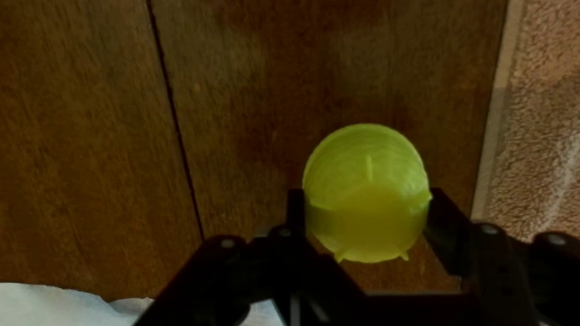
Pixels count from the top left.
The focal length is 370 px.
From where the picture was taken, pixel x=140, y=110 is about 6.5 inches away.
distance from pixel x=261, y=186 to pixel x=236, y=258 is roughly 2.9 inches
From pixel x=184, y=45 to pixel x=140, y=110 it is 1.4 inches.
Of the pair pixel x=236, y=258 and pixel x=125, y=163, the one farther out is pixel x=125, y=163.
